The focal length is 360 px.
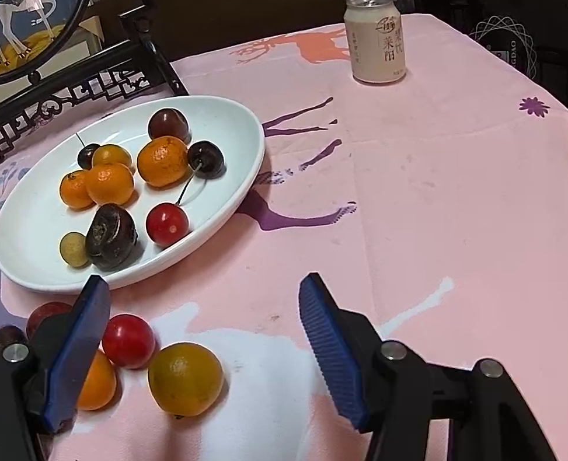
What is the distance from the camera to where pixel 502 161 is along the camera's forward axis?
0.791 feet

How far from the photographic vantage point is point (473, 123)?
282mm

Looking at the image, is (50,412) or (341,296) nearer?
(50,412)

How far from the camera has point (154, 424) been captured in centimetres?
16.0

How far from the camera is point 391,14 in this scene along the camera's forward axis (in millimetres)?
316

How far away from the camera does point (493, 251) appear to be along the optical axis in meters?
0.19

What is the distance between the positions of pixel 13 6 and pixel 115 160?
1.016 ft

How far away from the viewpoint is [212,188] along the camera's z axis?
28.1 centimetres

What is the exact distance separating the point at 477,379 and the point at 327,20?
115.2 cm

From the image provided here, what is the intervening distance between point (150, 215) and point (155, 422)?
13.4 cm

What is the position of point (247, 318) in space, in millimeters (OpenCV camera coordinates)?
(-20, 50, 201)

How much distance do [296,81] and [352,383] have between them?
390 millimetres

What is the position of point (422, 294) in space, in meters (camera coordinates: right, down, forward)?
(0.078, 0.036, 0.188)

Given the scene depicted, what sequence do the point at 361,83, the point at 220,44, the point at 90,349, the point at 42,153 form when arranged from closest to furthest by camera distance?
the point at 90,349 < the point at 361,83 < the point at 42,153 < the point at 220,44

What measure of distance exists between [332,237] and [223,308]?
3.18 inches

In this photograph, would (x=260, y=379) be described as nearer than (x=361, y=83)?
Yes

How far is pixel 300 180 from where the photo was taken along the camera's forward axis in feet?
0.90

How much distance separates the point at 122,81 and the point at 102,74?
0.03 metres

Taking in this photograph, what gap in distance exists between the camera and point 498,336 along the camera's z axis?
15.9 centimetres

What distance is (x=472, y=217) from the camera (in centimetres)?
21.5

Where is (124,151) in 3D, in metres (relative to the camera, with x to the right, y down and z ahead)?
(-0.146, -0.072, 0.300)

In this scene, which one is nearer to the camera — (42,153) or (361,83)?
(361,83)

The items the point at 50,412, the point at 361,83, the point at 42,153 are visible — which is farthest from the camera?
the point at 42,153
